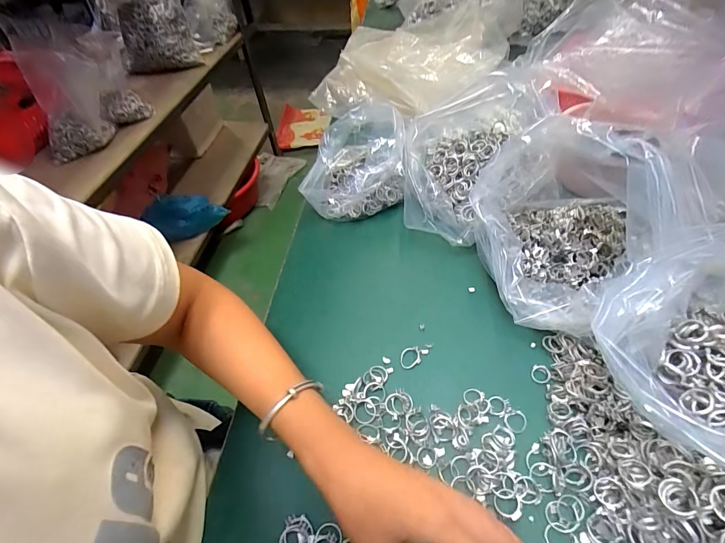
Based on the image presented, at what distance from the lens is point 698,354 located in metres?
0.282

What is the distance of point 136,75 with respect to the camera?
111.3 centimetres

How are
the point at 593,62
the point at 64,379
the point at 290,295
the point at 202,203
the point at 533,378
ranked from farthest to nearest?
the point at 202,203 → the point at 593,62 → the point at 290,295 → the point at 533,378 → the point at 64,379

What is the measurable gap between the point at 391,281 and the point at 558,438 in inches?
9.72

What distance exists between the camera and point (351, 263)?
495 mm

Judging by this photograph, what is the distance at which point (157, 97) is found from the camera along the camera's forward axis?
1.138 metres

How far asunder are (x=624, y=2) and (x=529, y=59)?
141mm

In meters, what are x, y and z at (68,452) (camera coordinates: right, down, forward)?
(-0.135, 0.083, 0.169)

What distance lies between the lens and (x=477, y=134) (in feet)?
1.685

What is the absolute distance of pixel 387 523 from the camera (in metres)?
0.219

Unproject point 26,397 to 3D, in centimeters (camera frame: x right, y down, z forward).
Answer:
(-15.0, 5.6, 16.5)

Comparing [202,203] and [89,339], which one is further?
[202,203]

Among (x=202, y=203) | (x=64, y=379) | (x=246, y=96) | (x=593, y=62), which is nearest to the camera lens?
(x=64, y=379)

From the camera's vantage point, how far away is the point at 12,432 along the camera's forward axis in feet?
0.509

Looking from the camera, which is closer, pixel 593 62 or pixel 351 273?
pixel 351 273

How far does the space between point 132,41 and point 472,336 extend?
54.82 inches

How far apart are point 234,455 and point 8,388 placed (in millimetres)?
215

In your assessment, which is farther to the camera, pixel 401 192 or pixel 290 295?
pixel 401 192

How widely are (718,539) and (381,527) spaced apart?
0.213 m

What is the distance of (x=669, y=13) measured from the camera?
1.680ft

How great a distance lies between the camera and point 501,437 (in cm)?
33.9

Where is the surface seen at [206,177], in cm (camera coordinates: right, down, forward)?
(-67.9, -40.8, 161.1)

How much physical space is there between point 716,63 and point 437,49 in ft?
1.564
